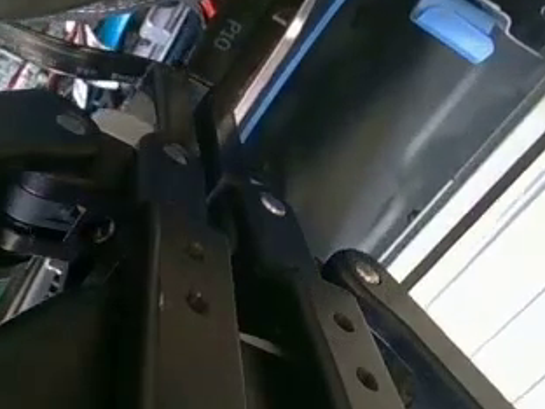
> Identify whichever of the spot at pixel (x=217, y=308) and the spot at pixel (x=358, y=284) lies farther from the camera.
(1) the spot at pixel (x=358, y=284)
(2) the spot at pixel (x=217, y=308)
(1) the spot at pixel (x=358, y=284)
> Which is closer to where the photo was taken from, the spot at pixel (x=339, y=352) or the spot at pixel (x=229, y=23)?
(1) the spot at pixel (x=229, y=23)
(2) the spot at pixel (x=339, y=352)
(2) the spot at pixel (x=339, y=352)
> I'd like the distance from the camera to the spot at pixel (x=67, y=345).
(1) 0.06 m
(2) 0.08 m
(3) 0.12 m
(4) 0.17 m
(2) 0.08 m
> In three-dimensional space, how far apart are the spot at pixel (x=540, y=249) and the spot at pixel (x=229, y=23)?
(1) 0.26 m
(2) 0.16 m
(1) 0.26 m
